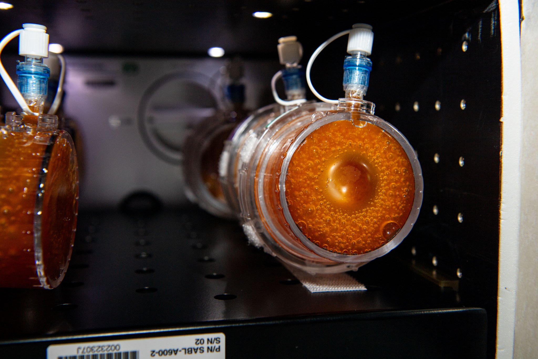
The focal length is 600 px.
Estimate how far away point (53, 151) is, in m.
0.227
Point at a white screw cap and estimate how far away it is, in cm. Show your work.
Pixel: (33, 41)
Edge pixels: (30, 24), (36, 57)
Size in pixels = sqrt((36 - 30)**2 + (57 - 24)**2) = 34 px
Physical size ~ 1.3 cm
Depth = focal length * physical size / size in pixels = 600 * 1.3 / 34 = 22.9 cm
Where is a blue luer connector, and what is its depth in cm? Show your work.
Pixel: (32, 80)
Edge pixels: (31, 58), (35, 105)
Size in pixels = sqrt((35 - 31)**2 + (105 - 58)**2) = 47 px
Physical size ~ 1.9 cm
Depth = focal length * physical size / size in pixels = 600 * 1.9 / 47 = 24.3 cm
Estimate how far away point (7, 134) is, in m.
0.227
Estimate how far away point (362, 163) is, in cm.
23.2
